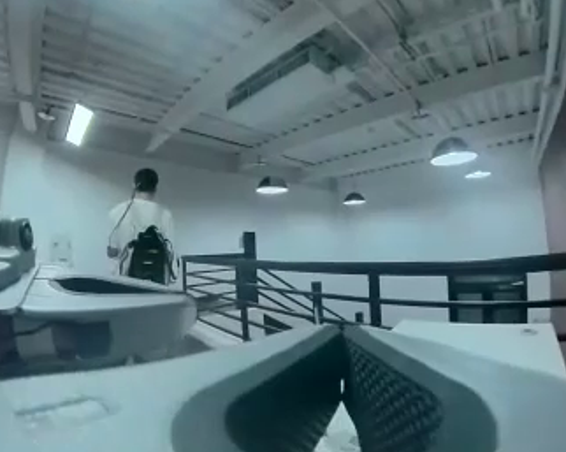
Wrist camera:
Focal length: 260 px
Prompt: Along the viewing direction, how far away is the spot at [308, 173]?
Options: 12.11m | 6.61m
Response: 6.61m

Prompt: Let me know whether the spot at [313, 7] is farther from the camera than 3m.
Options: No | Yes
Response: No

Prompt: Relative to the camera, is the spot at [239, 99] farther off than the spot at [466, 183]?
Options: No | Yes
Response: No

